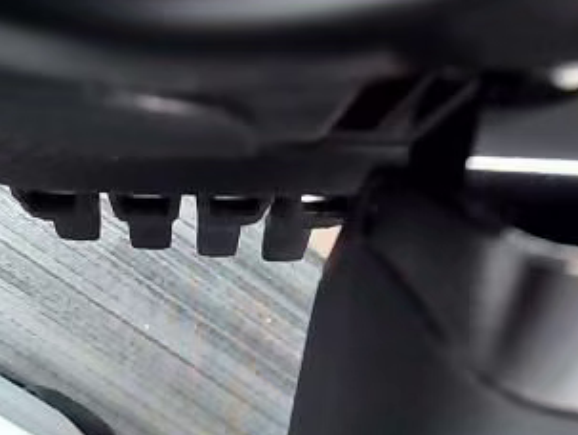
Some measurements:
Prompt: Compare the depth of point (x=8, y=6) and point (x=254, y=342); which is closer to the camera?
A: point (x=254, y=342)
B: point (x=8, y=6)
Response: B

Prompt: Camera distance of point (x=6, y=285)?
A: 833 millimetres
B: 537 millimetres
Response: B

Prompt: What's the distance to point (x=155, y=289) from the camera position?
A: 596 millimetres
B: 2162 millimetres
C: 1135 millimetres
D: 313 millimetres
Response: A

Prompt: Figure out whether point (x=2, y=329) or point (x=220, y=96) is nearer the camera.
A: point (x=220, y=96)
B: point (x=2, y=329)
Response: A

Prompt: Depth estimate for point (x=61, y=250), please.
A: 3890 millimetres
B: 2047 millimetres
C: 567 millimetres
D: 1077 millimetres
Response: C

